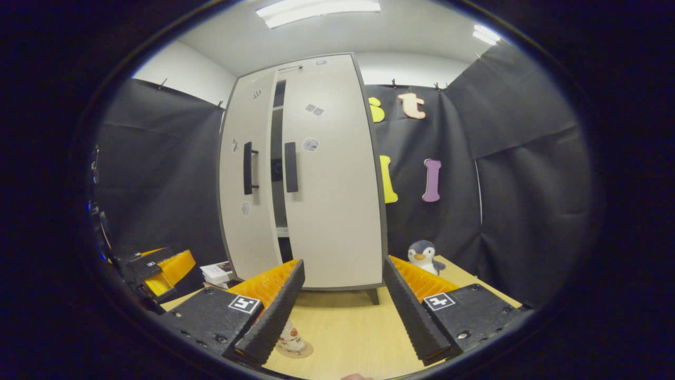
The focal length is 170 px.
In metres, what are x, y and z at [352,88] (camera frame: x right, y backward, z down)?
(0.045, -0.444, -0.386)

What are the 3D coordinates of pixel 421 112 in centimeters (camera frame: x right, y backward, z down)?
(57.2, -93.6, -64.1)

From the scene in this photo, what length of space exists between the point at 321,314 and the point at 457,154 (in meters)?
1.241

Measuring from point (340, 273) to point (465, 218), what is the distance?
0.991 meters

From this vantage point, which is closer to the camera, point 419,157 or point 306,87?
point 306,87

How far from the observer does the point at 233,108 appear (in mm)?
455

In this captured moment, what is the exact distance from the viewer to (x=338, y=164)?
17.39 inches

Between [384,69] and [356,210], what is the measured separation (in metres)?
1.425

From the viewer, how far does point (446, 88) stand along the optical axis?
0.880 metres

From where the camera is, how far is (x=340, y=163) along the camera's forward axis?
1.449 feet

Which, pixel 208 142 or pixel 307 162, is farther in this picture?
pixel 208 142

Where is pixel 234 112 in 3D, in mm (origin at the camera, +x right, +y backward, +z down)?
(-367, -449, -329)

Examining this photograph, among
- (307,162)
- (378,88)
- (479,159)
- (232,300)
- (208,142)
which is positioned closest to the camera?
(232,300)

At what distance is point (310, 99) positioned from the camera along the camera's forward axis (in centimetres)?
45.0

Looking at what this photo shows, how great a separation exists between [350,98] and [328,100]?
6.8 cm

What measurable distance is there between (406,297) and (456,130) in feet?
4.167

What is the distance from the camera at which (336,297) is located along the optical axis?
541 millimetres

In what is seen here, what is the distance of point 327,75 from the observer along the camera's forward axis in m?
0.452

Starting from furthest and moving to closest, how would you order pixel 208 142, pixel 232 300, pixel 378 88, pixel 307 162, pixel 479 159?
pixel 378 88 → pixel 479 159 → pixel 208 142 → pixel 307 162 → pixel 232 300

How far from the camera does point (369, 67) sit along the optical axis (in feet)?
3.434

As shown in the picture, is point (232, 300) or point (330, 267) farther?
point (330, 267)

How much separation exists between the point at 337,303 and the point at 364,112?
0.730 m

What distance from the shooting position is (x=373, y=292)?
1.667ft
